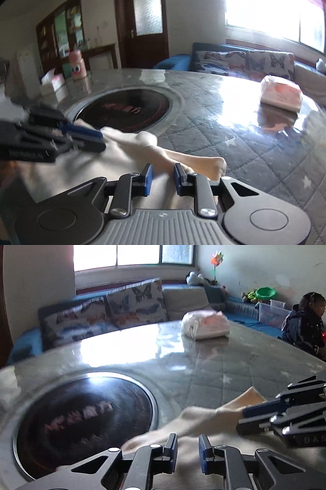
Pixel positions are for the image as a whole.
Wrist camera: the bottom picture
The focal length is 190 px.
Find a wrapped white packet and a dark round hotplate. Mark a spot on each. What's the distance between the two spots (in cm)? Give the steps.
Wrapped white packet: pixel (206, 325), depth ≈ 48.1 cm
Dark round hotplate: pixel (85, 422), depth ≈ 23.1 cm
Gap across the image ≈ 29.0 cm
Depth gap = 48.1 - 23.1 = 25.0 cm
Total distance = √(gap across the image² + depth gap²) = √(29.0² + 25.0²) = 38.3 cm
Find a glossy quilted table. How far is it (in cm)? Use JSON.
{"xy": [212, 366], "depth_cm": 36.6}
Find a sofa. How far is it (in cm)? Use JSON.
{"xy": [126, 308], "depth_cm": 161.6}
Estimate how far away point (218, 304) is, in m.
2.30
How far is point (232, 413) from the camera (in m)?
0.21
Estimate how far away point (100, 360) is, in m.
0.38
